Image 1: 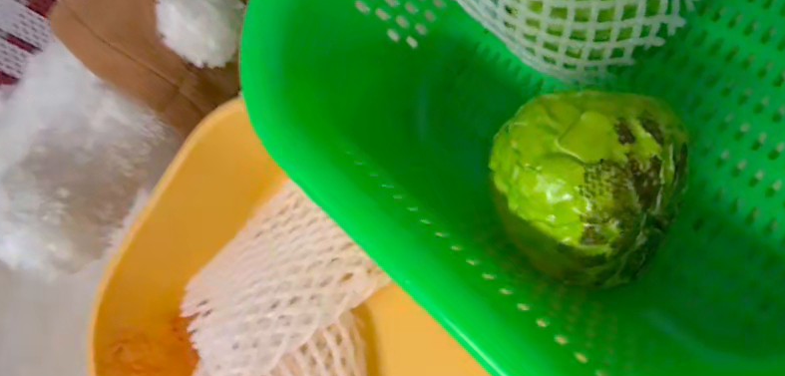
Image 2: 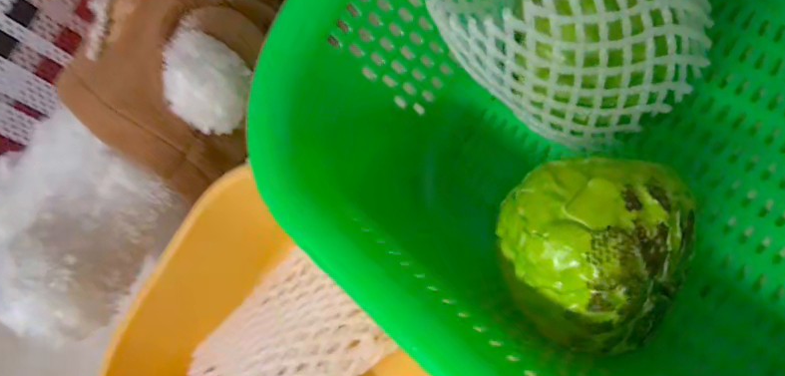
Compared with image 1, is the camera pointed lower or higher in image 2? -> higher
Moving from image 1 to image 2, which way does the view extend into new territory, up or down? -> up
